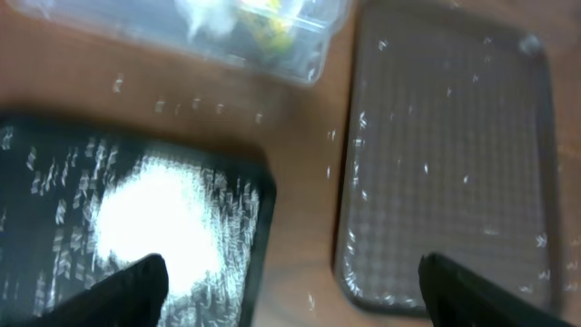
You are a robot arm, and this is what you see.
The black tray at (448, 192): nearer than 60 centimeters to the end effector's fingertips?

Yes.

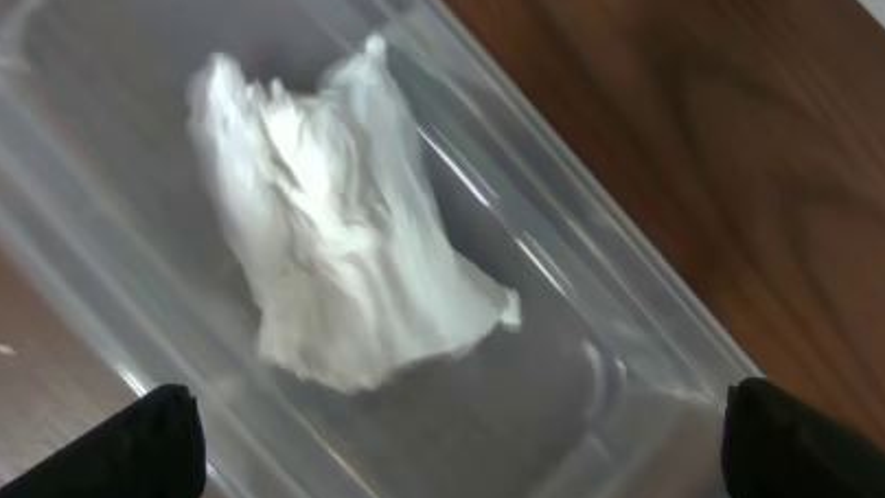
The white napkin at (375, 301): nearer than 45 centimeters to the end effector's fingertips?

Yes.

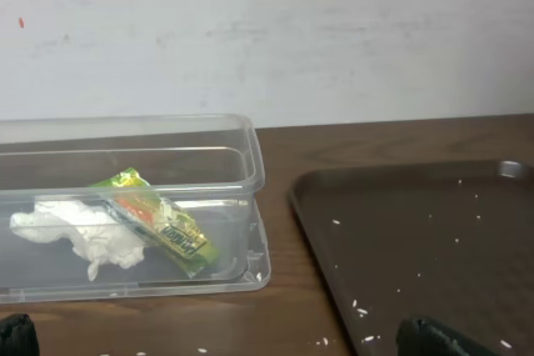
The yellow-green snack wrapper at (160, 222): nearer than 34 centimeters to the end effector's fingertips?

Yes.

